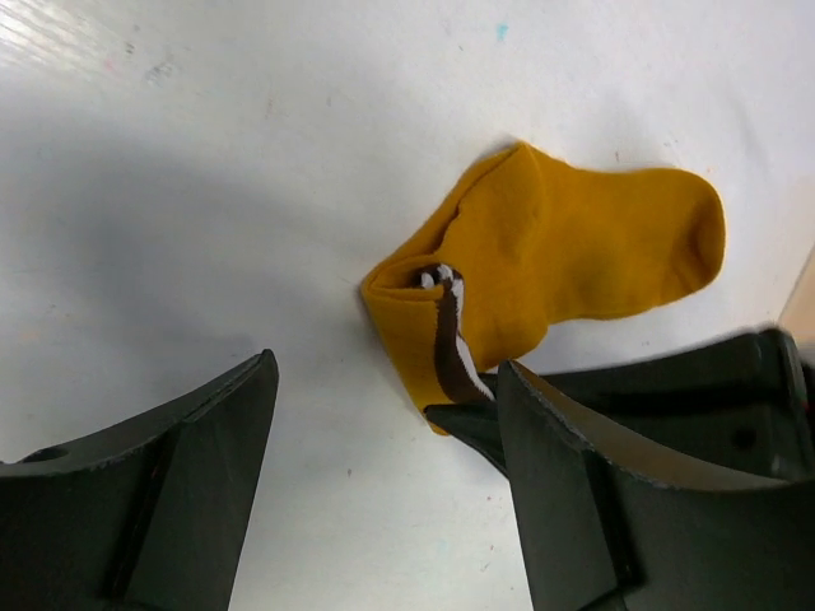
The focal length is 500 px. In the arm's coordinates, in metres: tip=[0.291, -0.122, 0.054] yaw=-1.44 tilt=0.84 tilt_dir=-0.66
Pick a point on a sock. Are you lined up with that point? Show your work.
Sock: at (548, 242)
Spot straight below the gripper: (312, 324)
Error right in the picture: about 0.121 m
Error up in the picture: about 0.018 m
Picture right, in the arm's axes = (cos(yaw), sin(yaw)) = (cos(-1.44), sin(-1.44)) = (0.130, -0.991)
Picture up, in the arm's axes = (-sin(yaw), cos(yaw)) = (0.991, 0.130)
Move = error right * picture right + error up * picture up = 0.121 * (0.130, -0.991) + 0.018 * (0.991, 0.130) = (0.034, -0.118) m
Goal = tip + move = (0.291, -0.122) + (0.034, -0.118) = (0.325, -0.240) m
Distance to move = sqrt(0.034^2 + (-0.118)^2) = 0.123 m
Lined up (within 0.02 m)? 0.123 >= 0.02, so no
